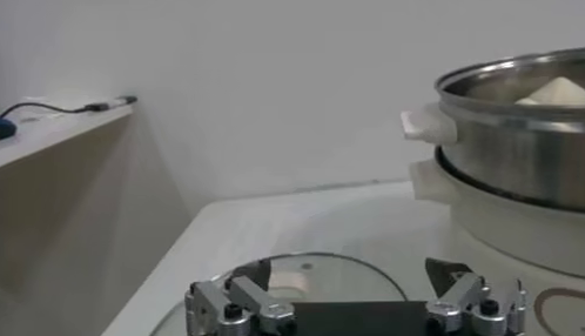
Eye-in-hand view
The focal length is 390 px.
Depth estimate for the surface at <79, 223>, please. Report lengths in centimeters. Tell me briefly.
From the viewpoint of this photo, the surface at <79, 223> is 84.3 cm away.
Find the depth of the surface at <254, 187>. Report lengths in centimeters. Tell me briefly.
From the lens, the surface at <254, 187> is about 75.4 cm away.
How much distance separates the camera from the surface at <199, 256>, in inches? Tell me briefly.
The surface at <199, 256> sits 22.9 in from the camera.
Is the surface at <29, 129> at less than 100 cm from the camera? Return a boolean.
true
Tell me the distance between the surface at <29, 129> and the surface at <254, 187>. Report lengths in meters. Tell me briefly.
Between the surface at <29, 129> and the surface at <254, 187>, the distance is 0.359 m.
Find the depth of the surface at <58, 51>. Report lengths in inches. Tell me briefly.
The surface at <58, 51> sits 28.5 in from the camera.
